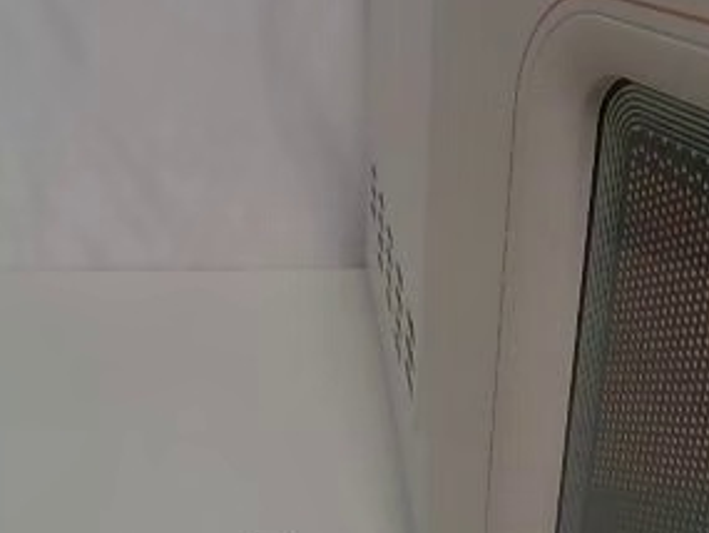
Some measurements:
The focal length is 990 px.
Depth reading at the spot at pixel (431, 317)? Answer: 267 mm
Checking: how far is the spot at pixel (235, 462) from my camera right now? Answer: 411 mm
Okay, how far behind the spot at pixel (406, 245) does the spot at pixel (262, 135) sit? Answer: 194 mm
